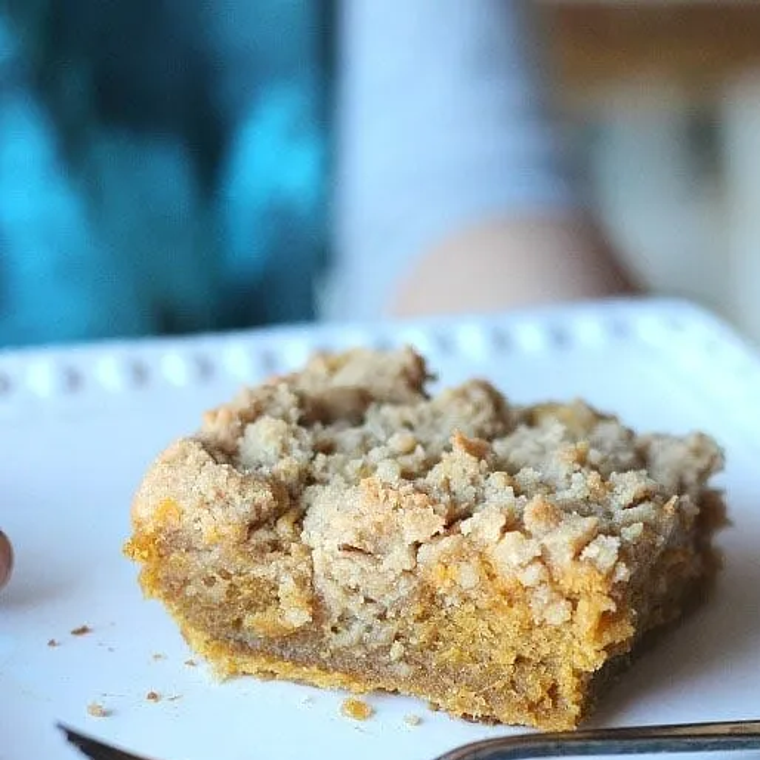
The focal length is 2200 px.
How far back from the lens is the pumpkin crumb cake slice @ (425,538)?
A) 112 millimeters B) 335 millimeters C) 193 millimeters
B)

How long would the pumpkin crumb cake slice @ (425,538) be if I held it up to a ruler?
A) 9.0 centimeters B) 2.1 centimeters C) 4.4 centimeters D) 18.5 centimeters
A)

